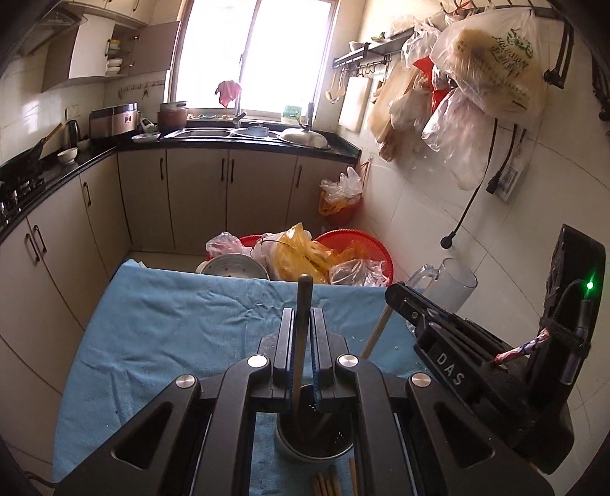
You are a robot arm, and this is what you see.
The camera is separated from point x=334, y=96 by 1.341 m.
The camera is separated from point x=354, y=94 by 1.201 m.
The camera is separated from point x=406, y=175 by 0.805 m.
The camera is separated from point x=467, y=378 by 0.073 m.
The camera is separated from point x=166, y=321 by 0.328 m.
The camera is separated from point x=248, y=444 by 0.051 m.
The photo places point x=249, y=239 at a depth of 0.844 m.
